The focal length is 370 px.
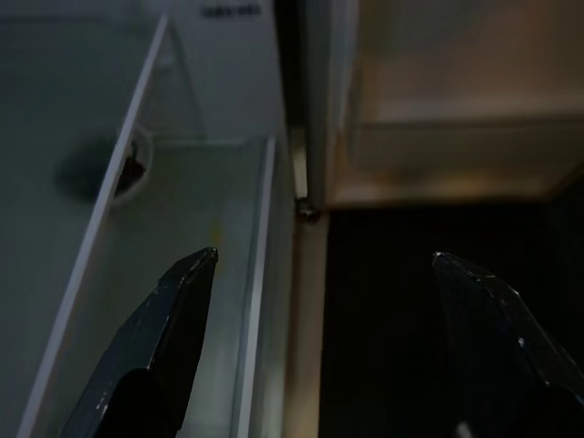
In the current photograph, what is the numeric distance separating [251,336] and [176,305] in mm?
236

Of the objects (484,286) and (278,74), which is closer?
(484,286)

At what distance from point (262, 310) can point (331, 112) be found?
0.191m

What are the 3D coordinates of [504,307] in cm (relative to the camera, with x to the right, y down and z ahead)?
(4.3, 1.8, 7.7)

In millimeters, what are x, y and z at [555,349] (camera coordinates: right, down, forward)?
(48, 24, 68)

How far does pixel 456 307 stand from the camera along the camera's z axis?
94 mm

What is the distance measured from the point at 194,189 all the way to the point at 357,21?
20.5 centimetres

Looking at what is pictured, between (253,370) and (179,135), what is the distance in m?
0.225

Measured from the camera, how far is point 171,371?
7.3 cm

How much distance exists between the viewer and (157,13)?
270 millimetres

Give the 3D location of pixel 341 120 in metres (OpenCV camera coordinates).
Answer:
(0.046, -0.094, 0.364)

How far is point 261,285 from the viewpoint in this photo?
0.314 metres

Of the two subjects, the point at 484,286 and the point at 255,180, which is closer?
the point at 484,286

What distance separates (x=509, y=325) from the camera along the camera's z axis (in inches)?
2.87

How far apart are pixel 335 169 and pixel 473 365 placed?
13.88 inches

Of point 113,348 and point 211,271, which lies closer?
point 113,348

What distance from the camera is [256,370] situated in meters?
0.304

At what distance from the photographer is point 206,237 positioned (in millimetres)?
345

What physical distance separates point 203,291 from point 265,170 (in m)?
0.263

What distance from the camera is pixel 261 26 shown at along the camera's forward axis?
0.903 ft

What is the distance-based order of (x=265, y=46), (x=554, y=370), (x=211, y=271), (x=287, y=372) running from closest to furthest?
(x=554, y=370)
(x=211, y=271)
(x=265, y=46)
(x=287, y=372)

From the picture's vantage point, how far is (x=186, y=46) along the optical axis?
0.937 ft

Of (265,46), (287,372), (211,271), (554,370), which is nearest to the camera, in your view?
(554,370)
